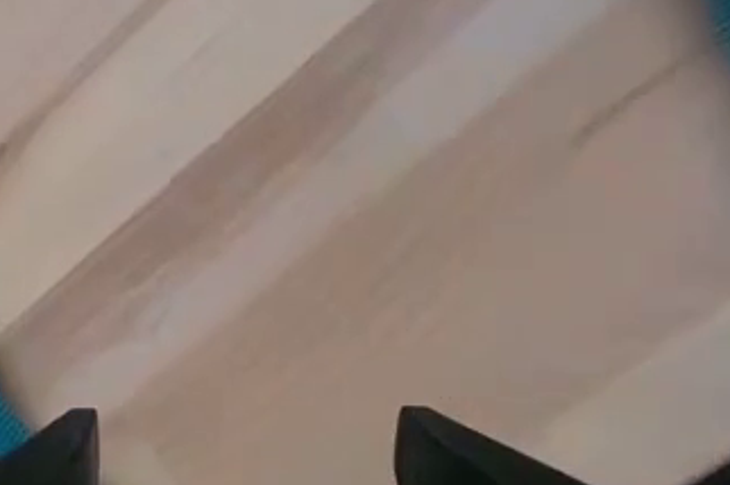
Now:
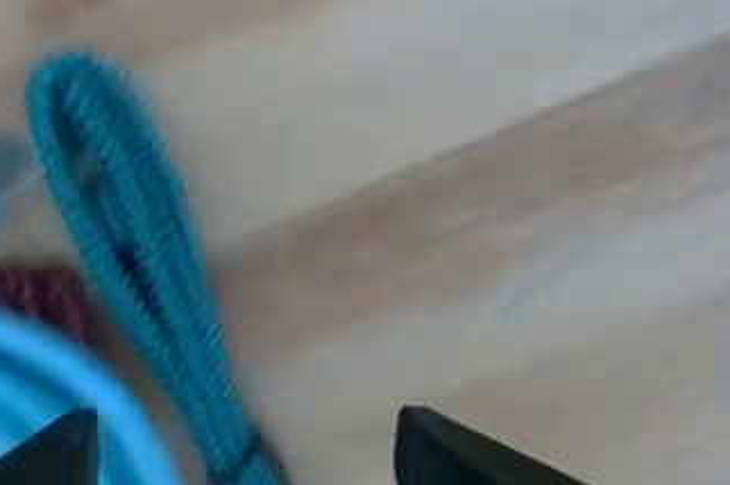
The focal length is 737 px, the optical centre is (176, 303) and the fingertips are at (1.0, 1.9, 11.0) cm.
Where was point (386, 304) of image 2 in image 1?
[83, 352]
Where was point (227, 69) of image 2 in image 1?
out of view
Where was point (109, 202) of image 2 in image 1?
out of view
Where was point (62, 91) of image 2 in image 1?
out of view
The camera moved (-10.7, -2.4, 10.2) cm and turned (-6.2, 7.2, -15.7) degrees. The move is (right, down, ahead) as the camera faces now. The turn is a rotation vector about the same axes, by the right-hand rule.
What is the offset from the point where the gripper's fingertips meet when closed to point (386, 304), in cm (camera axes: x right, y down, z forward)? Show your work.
Match in image 1: (83, 352)
Lens distortion: small
Corrected for the turn = (83, 352) rotated by (6.2, -7.2, 15.7) degrees = (-11, 233)
Disparity in x = -11 - 386 = -397 px
Pixels from centre = -11 - 176 = -187 px
Depth = (focal length * move right - pixels from centre * move ahead) / disparity = (737 * (-10.7) - (-187) * 10.2) / (-397) = (-7885.9 - (-1907.4)) / (-397) = -5978.5 / (-397) = 15.1 cm
Right of the camera = (x - centre x) * depth / focal length = (386 - 176) * 15.1 / 737 = 4.3 cm
Down from the camera = (y - centre y) * depth / focal length = (304 - 303) * 15.1 / 737 = 0.0 cm
From the fingertips = (right, down, depth) - fingertips = (4.3, 0.0, 15.1) - (1.0, 1.9, 11.0) = (3.3, -1.9, 4.1) cm
Would the fingertips close on that exact spot? no
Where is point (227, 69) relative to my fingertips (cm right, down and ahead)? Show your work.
Match in image 1: out of view, so can't triangulate
Depth by eye ≈ 13.9 cm
Right of the camera = (x - centre x) * depth / focal length = (227 - 176) * 13.9 / 737 = 1.0 cm
Down from the camera = (y - centre y) * depth / focal length = (69 - 303) * 13.9 / 737 = -4.4 cm
From the fingertips = (right, down, depth) - fingertips = (1.0, -4.4, 13.9) - (1.0, 1.9, 11.0) = (0.0, -6.3, 2.9) cm
Would the fingertips close on that exact spot? no
